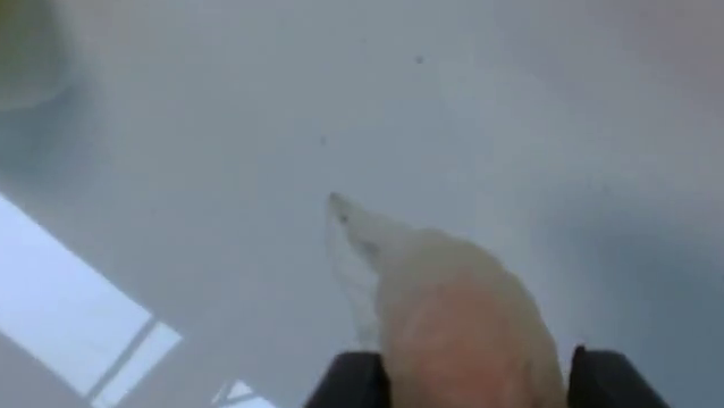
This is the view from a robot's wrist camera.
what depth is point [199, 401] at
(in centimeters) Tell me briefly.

Close to 19.2 centimetres.

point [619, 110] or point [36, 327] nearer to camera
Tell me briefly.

Point [619, 110] is closer.

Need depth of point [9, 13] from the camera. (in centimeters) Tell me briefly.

About 17.5 centimetres.

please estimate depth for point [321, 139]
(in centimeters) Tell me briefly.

17.2 centimetres or so.

